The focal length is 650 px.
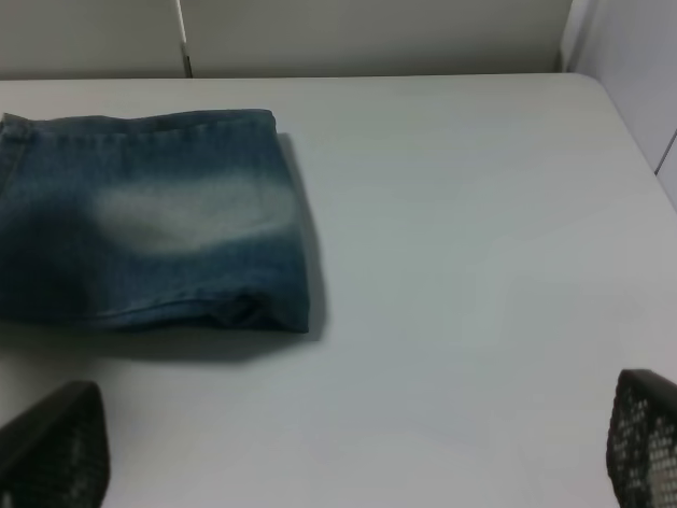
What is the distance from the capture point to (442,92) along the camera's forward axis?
2.190 feet

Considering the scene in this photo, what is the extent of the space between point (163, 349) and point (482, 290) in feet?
0.756

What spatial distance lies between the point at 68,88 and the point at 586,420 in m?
0.567

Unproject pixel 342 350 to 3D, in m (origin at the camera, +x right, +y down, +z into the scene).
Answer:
(0.003, 0.065, 0.444)

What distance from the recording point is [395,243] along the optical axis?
0.515m

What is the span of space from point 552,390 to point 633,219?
192 millimetres

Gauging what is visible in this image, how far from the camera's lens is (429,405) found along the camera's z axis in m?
0.416

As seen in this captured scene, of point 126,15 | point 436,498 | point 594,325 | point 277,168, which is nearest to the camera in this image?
point 436,498

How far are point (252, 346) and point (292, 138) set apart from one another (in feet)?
0.776

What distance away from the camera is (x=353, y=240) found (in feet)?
1.697

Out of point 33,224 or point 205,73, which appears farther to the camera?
point 205,73

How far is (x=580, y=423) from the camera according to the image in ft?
1.345

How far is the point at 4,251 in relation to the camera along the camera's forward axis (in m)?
0.458

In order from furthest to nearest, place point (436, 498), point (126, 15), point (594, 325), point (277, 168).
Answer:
1. point (126, 15)
2. point (277, 168)
3. point (594, 325)
4. point (436, 498)

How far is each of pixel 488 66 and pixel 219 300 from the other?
0.471 metres

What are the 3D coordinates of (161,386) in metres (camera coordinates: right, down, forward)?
(-0.113, 0.085, 0.423)

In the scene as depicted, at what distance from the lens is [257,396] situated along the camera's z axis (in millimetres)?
418

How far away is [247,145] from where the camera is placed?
22.61 inches

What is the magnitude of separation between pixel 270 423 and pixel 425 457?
0.316 ft

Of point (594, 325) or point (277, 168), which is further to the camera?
point (277, 168)

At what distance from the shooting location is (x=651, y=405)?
9.7 cm

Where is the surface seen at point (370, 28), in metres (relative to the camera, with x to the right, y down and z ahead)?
(0.034, -0.237, 0.694)
